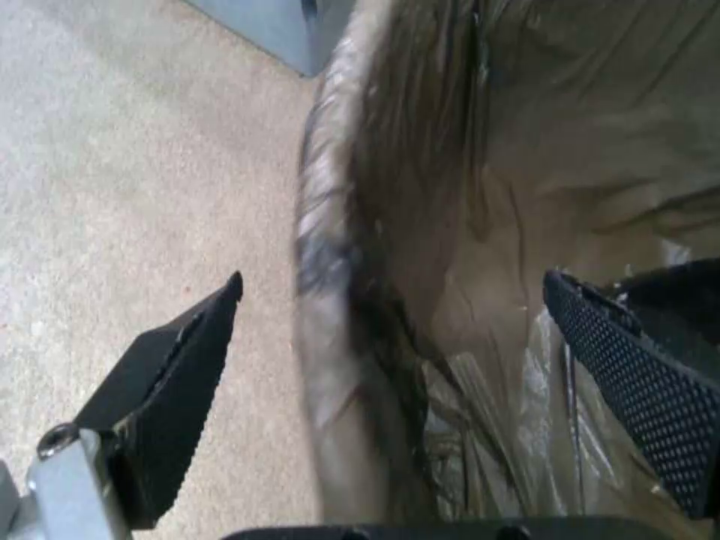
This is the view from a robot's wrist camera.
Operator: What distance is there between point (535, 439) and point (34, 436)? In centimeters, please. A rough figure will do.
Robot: 42 centimeters
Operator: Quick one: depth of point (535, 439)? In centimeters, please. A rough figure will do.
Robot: 29 centimeters
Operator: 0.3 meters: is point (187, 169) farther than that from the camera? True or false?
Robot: True
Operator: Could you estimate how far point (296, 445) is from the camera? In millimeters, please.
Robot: 302 millimeters
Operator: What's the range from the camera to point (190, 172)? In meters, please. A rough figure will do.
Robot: 0.39 meters
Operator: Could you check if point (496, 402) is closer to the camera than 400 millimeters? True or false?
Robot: True
